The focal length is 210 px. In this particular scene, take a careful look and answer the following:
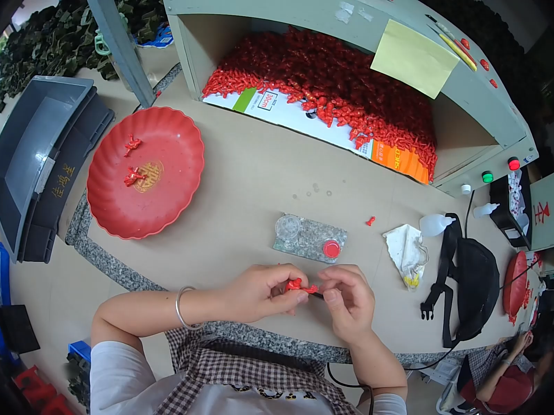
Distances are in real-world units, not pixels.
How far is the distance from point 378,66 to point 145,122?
428 mm

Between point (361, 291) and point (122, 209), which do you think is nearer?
point (361, 291)

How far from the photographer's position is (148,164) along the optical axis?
1.172 feet

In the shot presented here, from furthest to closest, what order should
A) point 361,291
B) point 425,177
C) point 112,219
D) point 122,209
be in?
point 425,177 > point 122,209 > point 112,219 > point 361,291

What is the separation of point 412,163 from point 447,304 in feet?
1.170

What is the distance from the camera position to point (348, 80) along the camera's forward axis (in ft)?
1.347

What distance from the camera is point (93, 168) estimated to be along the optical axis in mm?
309

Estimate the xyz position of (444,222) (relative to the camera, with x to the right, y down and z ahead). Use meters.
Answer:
(0.333, 0.034, 0.329)

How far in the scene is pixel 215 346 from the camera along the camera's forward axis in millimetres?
380

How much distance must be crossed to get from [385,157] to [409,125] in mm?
132

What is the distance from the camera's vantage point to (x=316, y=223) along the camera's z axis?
0.347 metres

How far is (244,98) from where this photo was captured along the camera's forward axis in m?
0.395

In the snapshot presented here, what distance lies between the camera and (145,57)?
43.3cm

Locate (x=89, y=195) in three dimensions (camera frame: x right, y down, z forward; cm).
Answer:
(-36.6, -1.7, 29.7)

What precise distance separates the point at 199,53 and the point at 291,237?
37.0cm

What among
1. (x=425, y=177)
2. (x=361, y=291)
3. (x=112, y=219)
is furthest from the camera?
(x=425, y=177)

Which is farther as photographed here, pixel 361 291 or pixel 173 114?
pixel 173 114

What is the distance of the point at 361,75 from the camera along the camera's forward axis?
1.373 ft

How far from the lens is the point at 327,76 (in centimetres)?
40.5

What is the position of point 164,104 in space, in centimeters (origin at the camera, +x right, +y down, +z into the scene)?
(-25.9, -23.5, 39.8)

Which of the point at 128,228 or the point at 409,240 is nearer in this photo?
the point at 128,228

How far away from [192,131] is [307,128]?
8.63 inches

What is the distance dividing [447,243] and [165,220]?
59.6 centimetres
